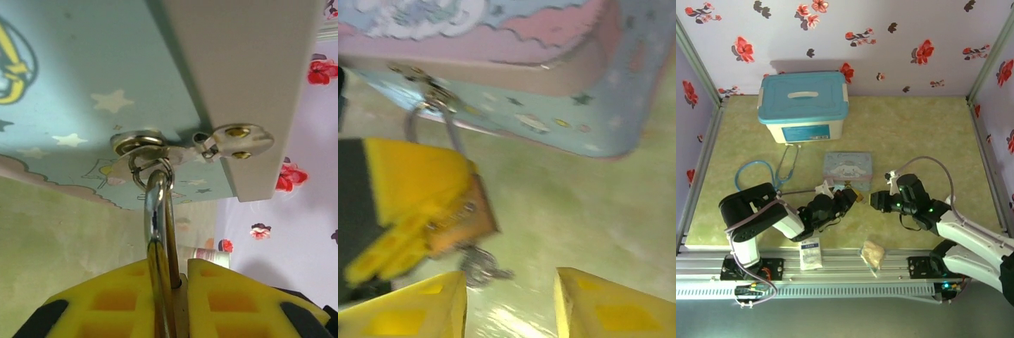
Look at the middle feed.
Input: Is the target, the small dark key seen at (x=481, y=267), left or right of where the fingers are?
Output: Left.
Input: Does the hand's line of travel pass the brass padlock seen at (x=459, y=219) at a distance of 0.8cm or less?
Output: No.
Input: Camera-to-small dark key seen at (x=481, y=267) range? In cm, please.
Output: 13.0cm.
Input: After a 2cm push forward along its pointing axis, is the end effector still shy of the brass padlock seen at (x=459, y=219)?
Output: Yes.
